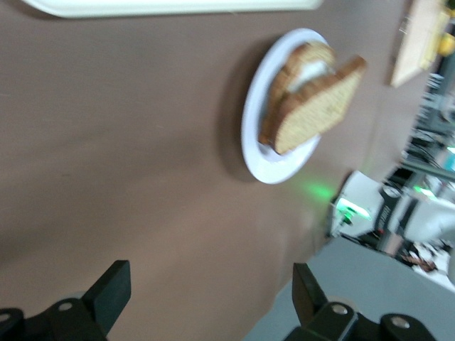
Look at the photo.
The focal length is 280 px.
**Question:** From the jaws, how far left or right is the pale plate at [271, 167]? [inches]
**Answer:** right: 2.9 in

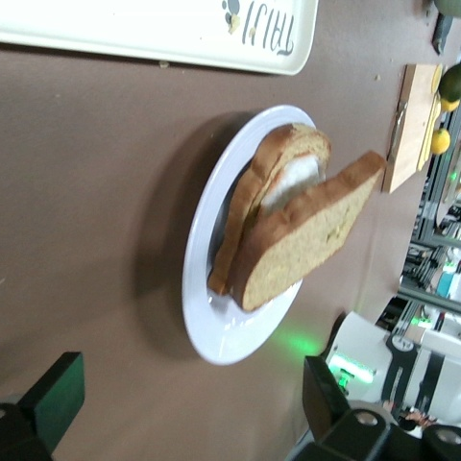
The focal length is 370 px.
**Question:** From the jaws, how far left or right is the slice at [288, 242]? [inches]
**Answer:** right: 2.3 in

